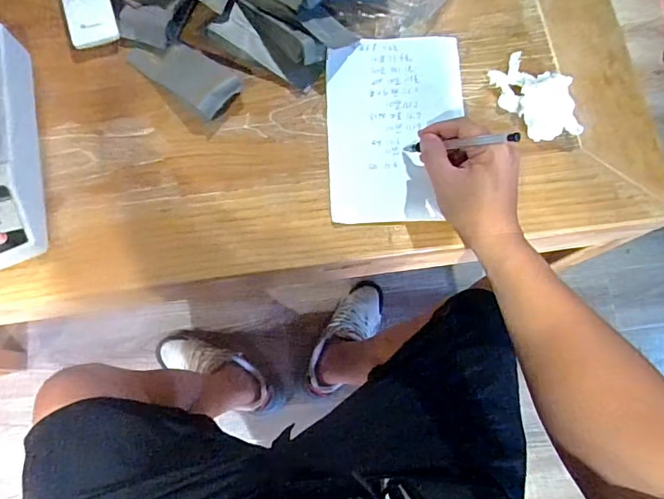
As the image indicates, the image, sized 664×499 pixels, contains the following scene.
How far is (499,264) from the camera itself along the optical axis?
413 millimetres

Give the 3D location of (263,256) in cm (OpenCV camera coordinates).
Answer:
(-6.9, 0.7, 47.4)

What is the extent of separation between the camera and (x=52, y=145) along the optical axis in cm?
49.2

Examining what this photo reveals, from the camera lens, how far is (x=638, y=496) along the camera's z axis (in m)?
0.307

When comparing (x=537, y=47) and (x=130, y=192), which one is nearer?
(x=130, y=192)

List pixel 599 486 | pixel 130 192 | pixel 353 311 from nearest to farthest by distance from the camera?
1. pixel 599 486
2. pixel 130 192
3. pixel 353 311

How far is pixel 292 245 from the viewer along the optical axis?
478 millimetres

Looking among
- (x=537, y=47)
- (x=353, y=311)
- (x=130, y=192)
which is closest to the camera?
(x=130, y=192)

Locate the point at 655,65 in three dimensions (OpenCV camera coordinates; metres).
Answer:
(1.037, -0.589, 1.507)

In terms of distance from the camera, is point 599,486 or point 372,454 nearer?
point 599,486

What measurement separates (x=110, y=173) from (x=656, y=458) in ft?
1.709

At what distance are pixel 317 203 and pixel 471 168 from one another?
15.7cm

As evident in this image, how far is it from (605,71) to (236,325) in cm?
94.7

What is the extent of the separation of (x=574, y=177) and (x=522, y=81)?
118mm

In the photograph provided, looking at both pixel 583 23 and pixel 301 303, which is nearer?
pixel 583 23

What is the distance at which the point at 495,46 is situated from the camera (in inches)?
21.24

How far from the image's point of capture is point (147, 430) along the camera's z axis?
595 mm

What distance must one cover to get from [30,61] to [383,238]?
42.9cm

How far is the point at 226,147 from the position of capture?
50.1 centimetres

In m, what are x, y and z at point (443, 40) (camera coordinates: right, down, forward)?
(0.125, -0.233, 0.525)

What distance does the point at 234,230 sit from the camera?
47.8 cm

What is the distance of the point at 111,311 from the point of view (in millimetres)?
1113

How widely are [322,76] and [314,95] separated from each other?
2.4 cm
